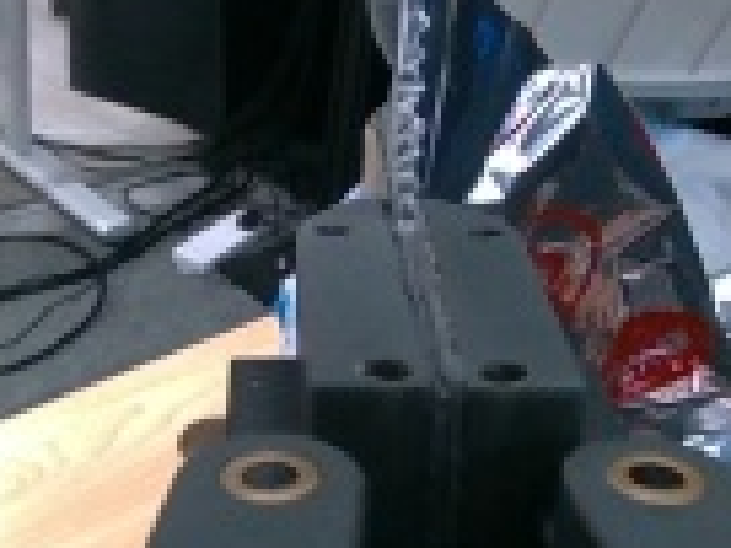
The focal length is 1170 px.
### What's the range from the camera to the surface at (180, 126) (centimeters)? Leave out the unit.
238.1

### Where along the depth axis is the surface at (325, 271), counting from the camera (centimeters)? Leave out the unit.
10.5

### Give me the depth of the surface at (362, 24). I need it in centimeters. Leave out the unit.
190.0

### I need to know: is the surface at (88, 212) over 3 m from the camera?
No

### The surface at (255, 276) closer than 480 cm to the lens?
Yes

